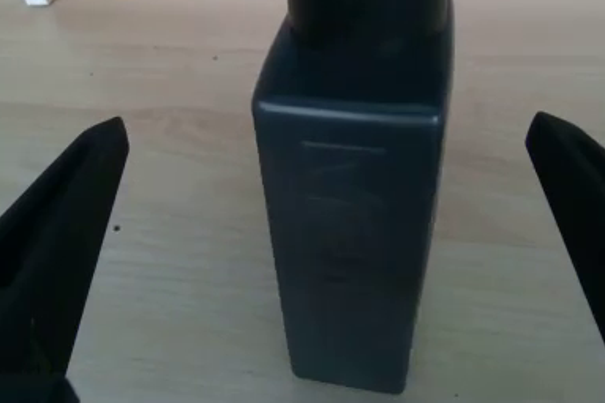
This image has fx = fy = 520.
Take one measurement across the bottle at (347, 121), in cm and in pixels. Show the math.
Physical span ≈ 3.3 cm
Endpoints: (252, 110), (443, 133)
Apparent span = √((443 − 252)² + (133 − 110)²) = 192 px
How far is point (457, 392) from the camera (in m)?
0.15
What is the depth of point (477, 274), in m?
0.18
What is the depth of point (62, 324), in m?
0.08
